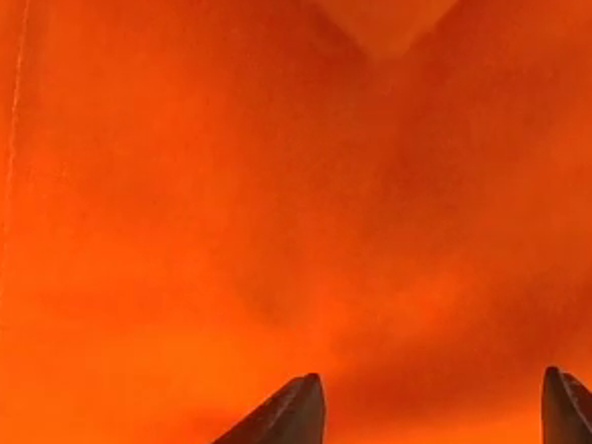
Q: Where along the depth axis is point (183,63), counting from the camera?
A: 140 mm
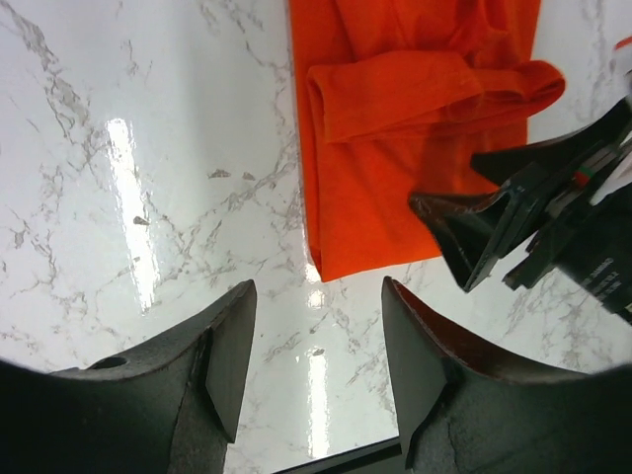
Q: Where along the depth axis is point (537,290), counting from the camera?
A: 420 mm
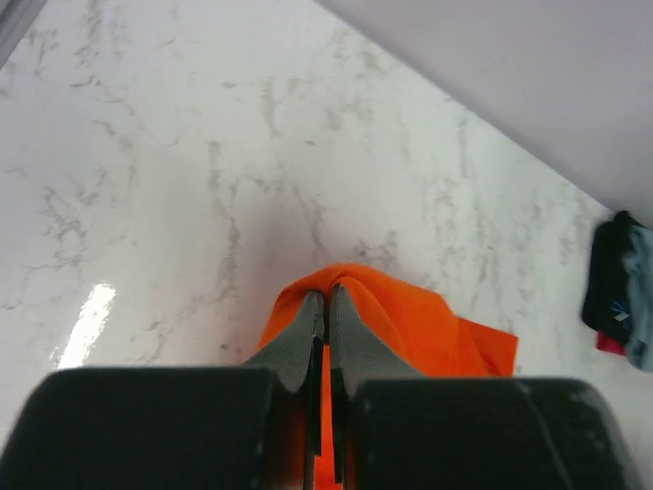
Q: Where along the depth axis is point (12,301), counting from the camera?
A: 349 mm
